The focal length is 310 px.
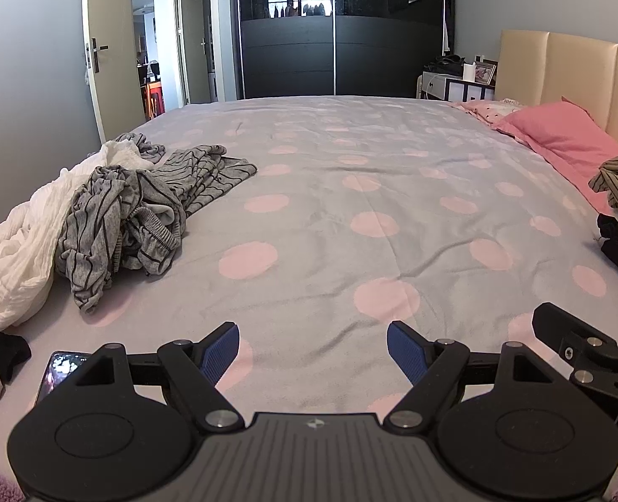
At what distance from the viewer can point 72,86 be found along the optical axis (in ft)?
4.411

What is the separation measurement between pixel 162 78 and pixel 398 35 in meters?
2.662

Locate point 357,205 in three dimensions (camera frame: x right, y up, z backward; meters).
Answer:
(0.077, 0.073, -0.498)

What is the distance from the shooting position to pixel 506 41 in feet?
4.031

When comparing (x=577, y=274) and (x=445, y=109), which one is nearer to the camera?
(x=577, y=274)

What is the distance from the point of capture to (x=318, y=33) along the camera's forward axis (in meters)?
2.020

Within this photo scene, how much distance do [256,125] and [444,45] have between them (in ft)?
6.841

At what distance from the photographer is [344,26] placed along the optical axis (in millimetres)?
1980

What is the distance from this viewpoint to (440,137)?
85.6 centimetres

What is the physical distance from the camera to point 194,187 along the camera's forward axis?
50.7 centimetres

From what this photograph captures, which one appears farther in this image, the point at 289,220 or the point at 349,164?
the point at 349,164

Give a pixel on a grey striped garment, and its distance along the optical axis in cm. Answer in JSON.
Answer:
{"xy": [119, 219], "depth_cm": 31.0}

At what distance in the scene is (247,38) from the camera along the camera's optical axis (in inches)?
80.22

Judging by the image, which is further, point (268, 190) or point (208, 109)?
point (208, 109)

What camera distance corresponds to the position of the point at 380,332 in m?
0.291

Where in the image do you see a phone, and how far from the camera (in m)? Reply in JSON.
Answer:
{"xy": [59, 371], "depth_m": 0.230}

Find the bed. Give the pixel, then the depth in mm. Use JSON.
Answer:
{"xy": [355, 189], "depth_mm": 545}

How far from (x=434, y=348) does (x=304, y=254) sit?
29.9cm

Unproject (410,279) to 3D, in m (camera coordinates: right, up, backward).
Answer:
(0.118, -0.033, -0.351)

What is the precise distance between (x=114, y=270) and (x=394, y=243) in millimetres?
366
